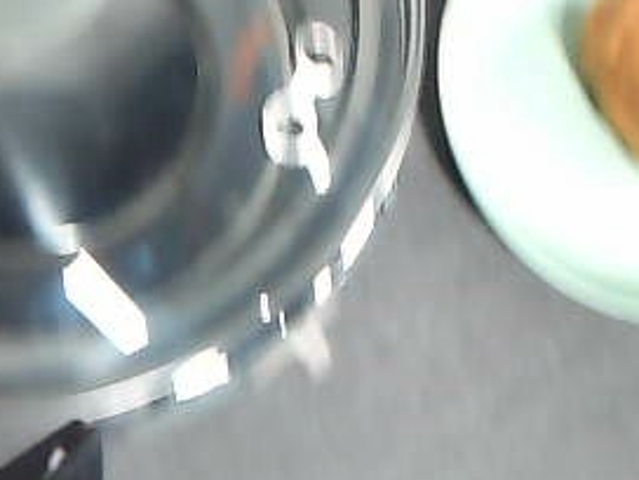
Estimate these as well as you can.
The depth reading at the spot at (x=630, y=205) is 0.468 m.
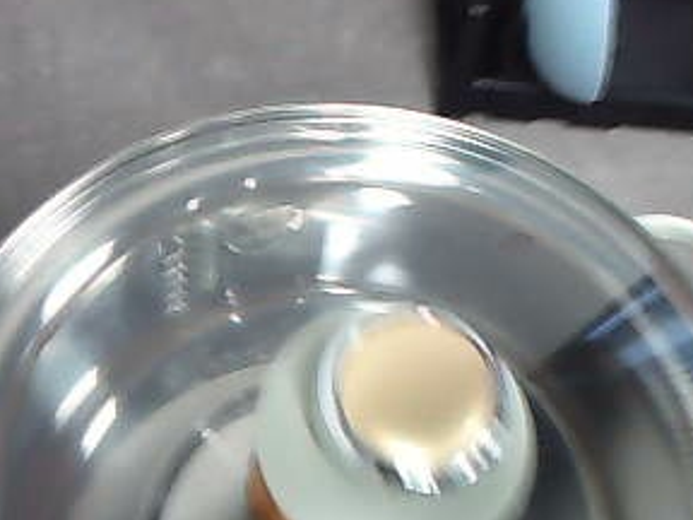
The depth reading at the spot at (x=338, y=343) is 0.267 m.
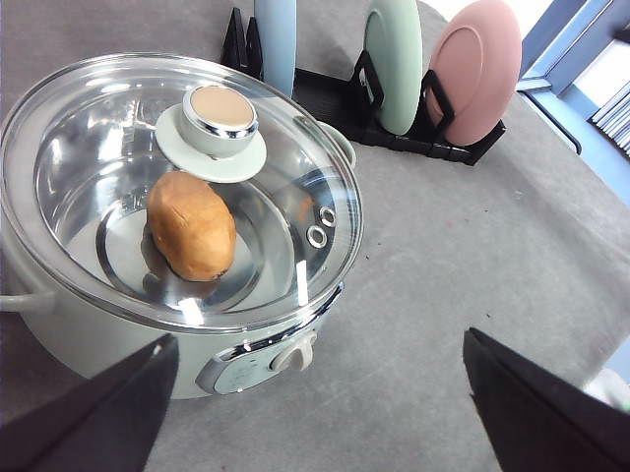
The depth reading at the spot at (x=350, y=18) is 0.873 m.
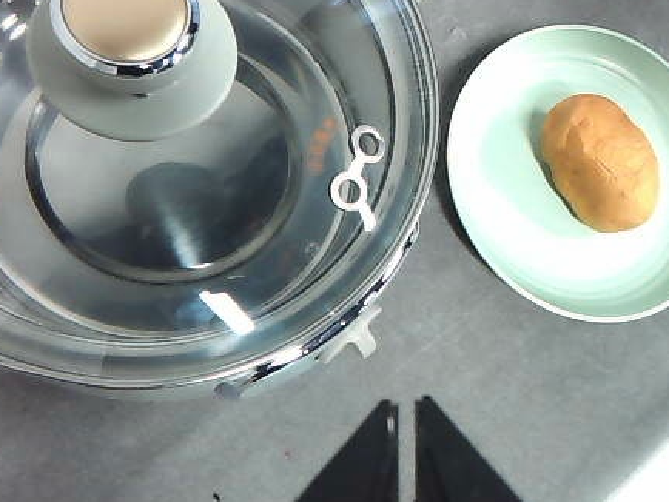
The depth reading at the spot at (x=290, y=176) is 0.409 m.
